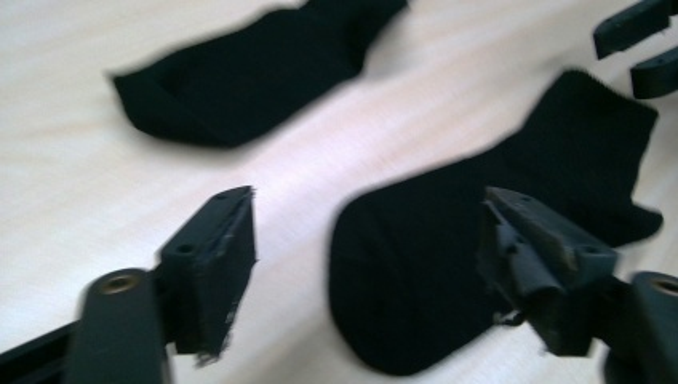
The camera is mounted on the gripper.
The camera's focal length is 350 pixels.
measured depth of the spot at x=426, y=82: 0.23 m
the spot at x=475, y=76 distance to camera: 0.25 m
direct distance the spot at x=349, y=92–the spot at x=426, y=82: 0.06 m
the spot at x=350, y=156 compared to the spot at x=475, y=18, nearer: The spot at x=350, y=156
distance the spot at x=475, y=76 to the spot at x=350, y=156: 0.12 m
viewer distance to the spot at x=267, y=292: 0.15 m
